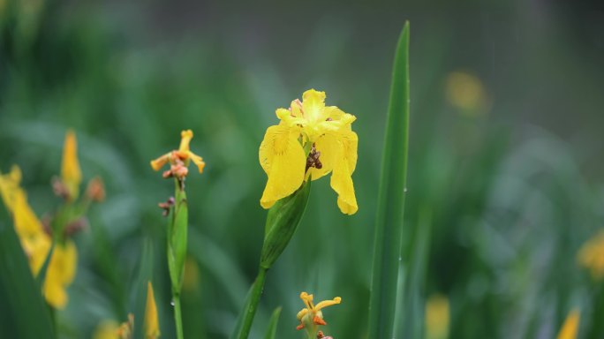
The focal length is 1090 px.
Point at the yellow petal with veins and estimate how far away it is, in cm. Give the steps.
Location: (345, 174)
Endpoints: (344, 213), (347, 131)
Apparent size = √((347 − 344)² + (213 − 131)²) = 82 px
True size ≈ 4.8 cm
Distance from the camera = focal length × true size / apparent size = 1090 × 4.8 / 82 = 63.8 cm
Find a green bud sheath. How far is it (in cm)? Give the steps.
Location: (177, 239)
Endpoints: (175, 291), (177, 184)
Apparent size = √((177 − 175)² + (291 − 184)²) = 107 px
True size ≈ 6.7 cm
Distance from the camera = focal length × true size / apparent size = 1090 × 6.7 / 107 = 68.3 cm
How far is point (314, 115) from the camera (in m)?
0.66
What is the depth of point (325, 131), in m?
0.65
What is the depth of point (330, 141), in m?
0.66
